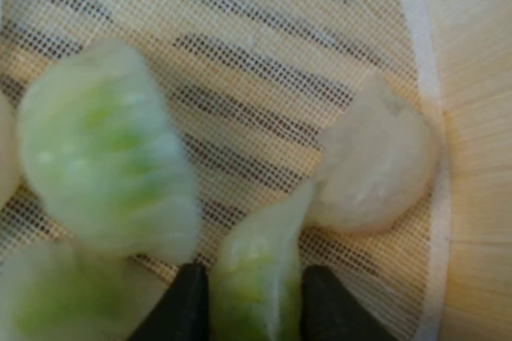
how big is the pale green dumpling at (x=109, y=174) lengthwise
Best guess, 4.5 centimeters.
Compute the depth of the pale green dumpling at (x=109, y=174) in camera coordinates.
About 9.9 centimeters from the camera.
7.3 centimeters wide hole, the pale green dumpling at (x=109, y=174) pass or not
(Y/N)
Y
